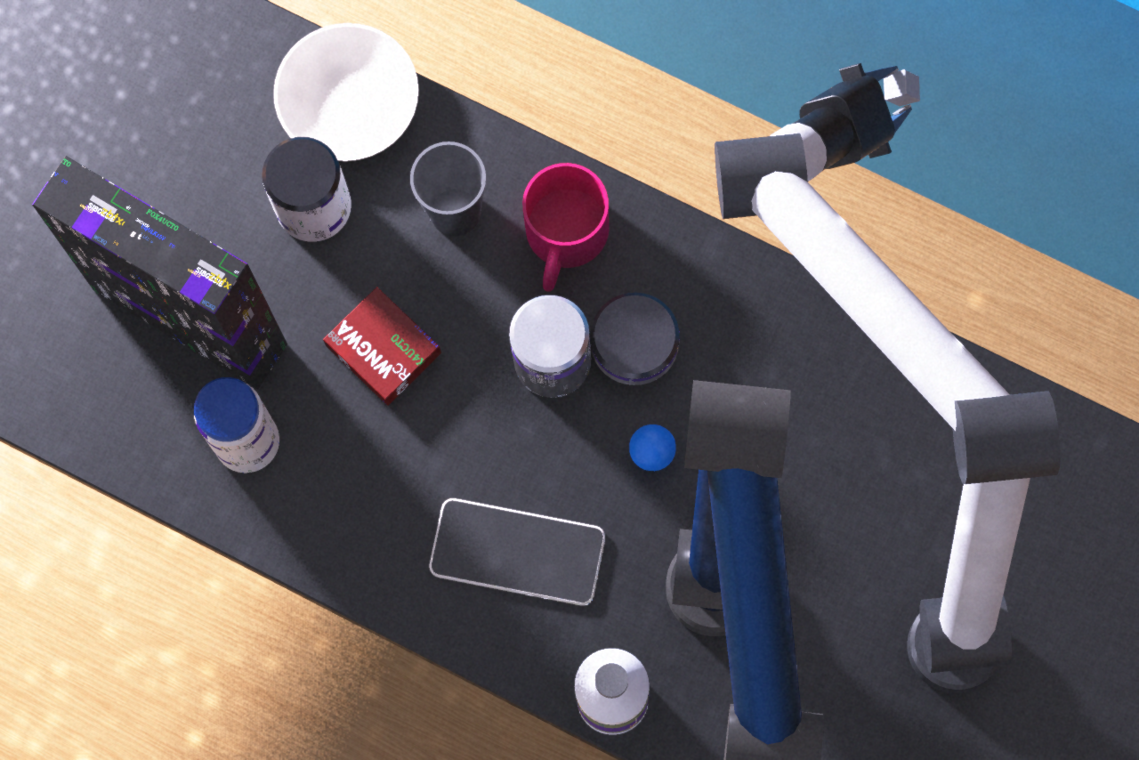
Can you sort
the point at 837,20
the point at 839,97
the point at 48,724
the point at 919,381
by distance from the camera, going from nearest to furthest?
the point at 919,381 → the point at 839,97 → the point at 837,20 → the point at 48,724

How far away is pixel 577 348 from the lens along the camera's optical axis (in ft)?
8.46

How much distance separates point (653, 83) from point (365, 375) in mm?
873

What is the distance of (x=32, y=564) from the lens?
3281mm

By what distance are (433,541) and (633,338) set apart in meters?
0.27

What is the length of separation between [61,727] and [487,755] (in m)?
0.49

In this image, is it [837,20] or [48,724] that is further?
[48,724]

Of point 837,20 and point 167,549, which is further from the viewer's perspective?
point 167,549

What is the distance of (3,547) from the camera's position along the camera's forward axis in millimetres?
3287

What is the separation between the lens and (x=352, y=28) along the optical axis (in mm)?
2741

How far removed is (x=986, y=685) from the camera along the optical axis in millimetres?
2608

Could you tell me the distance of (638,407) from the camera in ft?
8.79

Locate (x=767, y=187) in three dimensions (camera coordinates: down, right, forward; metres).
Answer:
(-0.161, 0.165, 2.332)

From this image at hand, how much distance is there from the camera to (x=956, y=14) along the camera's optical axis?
2.80 m

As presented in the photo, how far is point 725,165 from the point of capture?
2340 mm

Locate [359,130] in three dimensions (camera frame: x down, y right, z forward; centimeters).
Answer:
(-24.5, -20.6, 274.6)

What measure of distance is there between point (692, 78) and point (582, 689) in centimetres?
108.6
